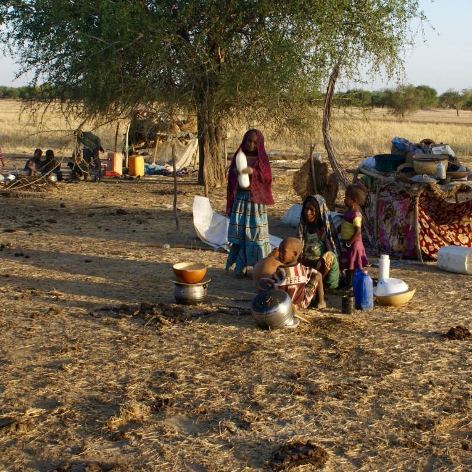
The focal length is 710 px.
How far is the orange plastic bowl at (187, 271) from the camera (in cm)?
630.9
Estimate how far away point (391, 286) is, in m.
6.496
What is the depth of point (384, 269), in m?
6.629
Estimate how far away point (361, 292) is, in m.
6.359
